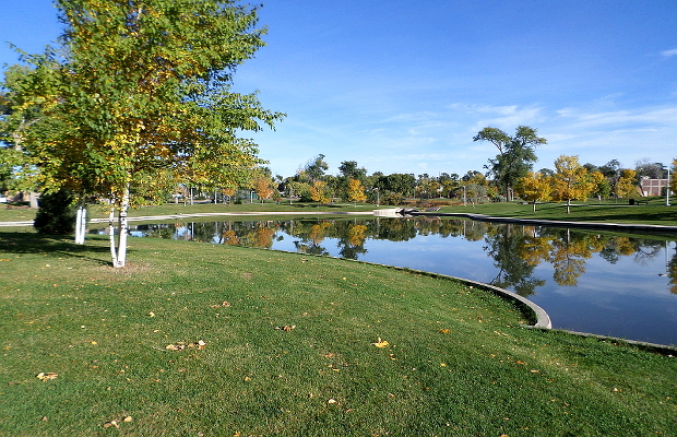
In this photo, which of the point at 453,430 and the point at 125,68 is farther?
the point at 125,68

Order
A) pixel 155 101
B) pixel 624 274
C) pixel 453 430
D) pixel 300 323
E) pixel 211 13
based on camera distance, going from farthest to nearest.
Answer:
pixel 624 274 → pixel 211 13 → pixel 155 101 → pixel 300 323 → pixel 453 430

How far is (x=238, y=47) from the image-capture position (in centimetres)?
1026

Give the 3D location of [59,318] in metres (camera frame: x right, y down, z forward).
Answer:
(-4.50, 1.61, 6.52)

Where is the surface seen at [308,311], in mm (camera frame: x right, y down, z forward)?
(-583, 1814, 7863)

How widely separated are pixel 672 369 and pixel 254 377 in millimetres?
6105

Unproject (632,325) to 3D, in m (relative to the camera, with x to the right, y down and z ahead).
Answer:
(6.53, 2.36, 8.98)

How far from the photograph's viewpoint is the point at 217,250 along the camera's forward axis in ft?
54.2

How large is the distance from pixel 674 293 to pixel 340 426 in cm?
1282

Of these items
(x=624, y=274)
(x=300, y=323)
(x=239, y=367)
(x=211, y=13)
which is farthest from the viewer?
(x=624, y=274)

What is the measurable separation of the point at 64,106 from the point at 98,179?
167 cm

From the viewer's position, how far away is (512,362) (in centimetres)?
604

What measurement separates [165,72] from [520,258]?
16696mm

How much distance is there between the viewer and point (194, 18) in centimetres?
998

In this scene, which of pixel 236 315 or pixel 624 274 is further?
pixel 624 274

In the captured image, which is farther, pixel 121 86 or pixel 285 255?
pixel 285 255

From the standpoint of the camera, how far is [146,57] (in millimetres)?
8719

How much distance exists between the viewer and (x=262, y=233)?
102ft

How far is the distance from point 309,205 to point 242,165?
216ft

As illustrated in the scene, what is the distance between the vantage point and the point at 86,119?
7770 millimetres

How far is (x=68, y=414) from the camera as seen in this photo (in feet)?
12.9

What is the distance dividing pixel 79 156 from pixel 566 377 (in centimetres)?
1005

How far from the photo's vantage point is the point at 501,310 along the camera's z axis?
9836 mm
